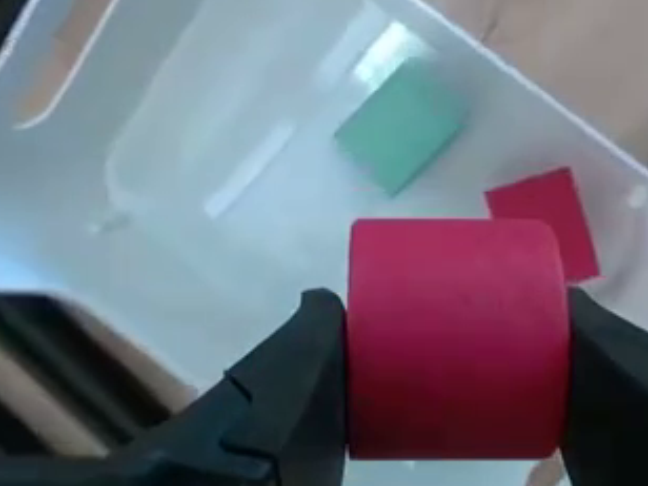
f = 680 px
distance from the green block at (400, 131) to the red block at (457, 337) is roughly 16.7 cm
From the image, the width of the red block at (457, 337) is estimated at 2.9 cm.
In this image, the depth of the white tray is roughly 24.1 cm.
Comparing how far the green block at (400, 131) and the red block at (457, 337) are from the camera, the farther is the green block.
The green block at (400, 131) has a width of 4.3 cm.
